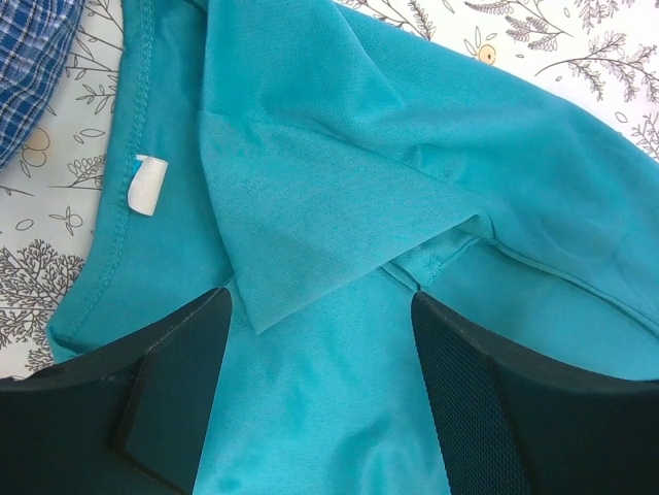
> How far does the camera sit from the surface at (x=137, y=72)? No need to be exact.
17 centimetres.
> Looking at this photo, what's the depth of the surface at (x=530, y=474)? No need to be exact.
7 centimetres.
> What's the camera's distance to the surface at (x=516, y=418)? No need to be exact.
7 centimetres.
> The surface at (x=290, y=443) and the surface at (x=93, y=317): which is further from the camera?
The surface at (x=290, y=443).
